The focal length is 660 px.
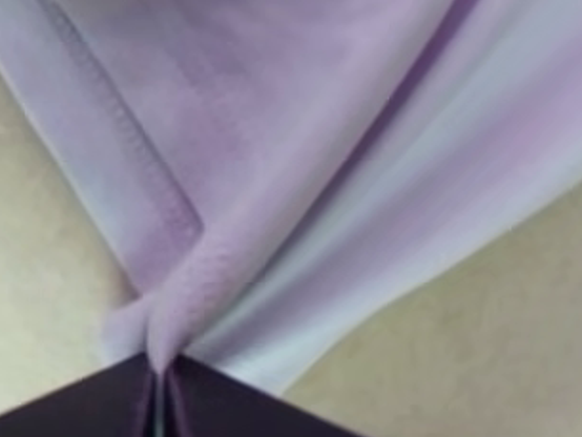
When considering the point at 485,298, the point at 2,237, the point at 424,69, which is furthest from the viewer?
the point at 485,298

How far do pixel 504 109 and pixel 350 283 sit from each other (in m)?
0.053

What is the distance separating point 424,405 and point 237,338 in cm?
5.8

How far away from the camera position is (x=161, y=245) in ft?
0.420

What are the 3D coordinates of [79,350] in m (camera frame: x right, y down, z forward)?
(-0.042, 0.027, 0.128)

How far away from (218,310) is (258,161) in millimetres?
31

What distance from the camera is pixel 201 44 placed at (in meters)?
0.123

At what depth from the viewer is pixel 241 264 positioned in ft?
0.428

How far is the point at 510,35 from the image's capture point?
0.141m

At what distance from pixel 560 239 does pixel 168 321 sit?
103 mm

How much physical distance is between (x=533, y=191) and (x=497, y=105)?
0.024m

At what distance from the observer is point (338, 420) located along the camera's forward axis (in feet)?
0.505

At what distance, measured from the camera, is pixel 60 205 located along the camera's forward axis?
0.390 feet

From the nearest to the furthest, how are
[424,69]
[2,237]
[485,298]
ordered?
[2,237], [424,69], [485,298]

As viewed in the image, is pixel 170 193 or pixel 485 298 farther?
pixel 485 298

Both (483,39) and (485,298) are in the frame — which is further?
(485,298)

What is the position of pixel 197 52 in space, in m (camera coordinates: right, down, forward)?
(-0.017, -0.032, 0.123)

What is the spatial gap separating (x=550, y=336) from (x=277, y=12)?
11.4 centimetres

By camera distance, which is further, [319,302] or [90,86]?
[319,302]

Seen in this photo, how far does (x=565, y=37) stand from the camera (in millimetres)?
148

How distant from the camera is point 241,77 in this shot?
12.7 cm

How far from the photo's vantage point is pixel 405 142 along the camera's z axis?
0.138 meters

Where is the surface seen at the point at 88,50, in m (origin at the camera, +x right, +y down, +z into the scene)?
(-0.037, -0.031, 0.116)
